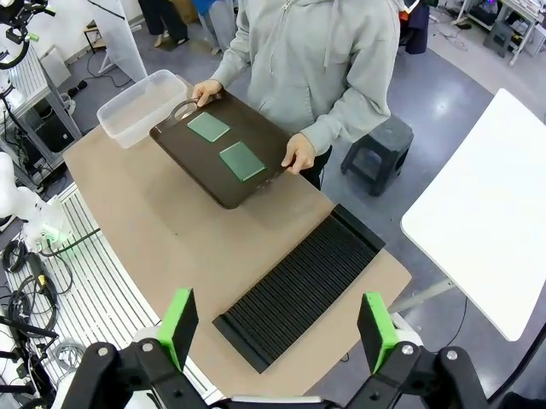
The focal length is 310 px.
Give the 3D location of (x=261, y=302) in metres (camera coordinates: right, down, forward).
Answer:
(-0.030, 0.231, 0.769)

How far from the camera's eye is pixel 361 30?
1.867 feet

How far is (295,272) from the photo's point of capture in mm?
802

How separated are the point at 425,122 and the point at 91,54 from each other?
11.572 ft

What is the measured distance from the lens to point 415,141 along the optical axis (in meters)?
2.141

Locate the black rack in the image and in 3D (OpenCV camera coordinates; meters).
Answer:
(299, 294), at (0.068, 0.213, 0.778)

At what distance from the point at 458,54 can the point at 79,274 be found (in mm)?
3947

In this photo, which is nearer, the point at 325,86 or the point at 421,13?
the point at 325,86

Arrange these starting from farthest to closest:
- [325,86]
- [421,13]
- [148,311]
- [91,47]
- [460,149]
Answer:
[91,47] → [421,13] → [460,149] → [148,311] → [325,86]

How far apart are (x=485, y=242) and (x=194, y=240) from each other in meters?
0.943

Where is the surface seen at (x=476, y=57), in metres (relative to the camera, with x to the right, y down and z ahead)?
(2.446, -1.872, 2.734)

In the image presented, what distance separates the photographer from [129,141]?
0.973 metres

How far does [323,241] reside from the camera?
836 mm

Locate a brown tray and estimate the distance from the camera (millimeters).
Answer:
[194, 164], 802 millimeters

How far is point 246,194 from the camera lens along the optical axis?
0.757 meters

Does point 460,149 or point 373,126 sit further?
point 460,149

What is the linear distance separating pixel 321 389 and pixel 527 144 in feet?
5.358

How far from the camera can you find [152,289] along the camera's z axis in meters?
0.798

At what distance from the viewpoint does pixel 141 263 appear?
0.829 m
